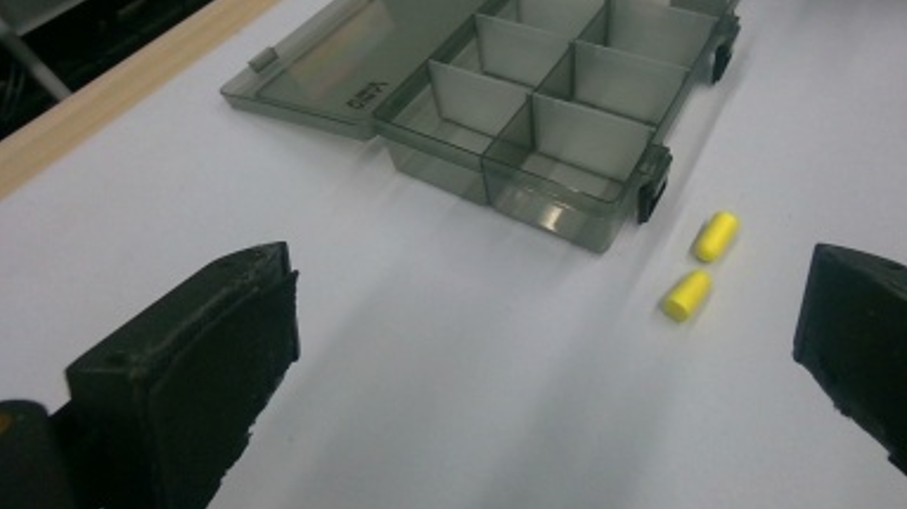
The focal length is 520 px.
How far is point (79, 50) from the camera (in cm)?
148.3
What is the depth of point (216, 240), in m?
0.27
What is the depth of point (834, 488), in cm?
18.5
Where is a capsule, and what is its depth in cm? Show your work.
Position in the image: (683, 301)
Endpoints: (668, 315), (708, 275)
Size in pixels = sqrt((708 - 668)**2 + (315 - 275)**2) = 57 px
True size ~ 2.6 cm
Depth = focal length * true size / size in pixels = 520 * 2.6 / 57 = 23.7 cm
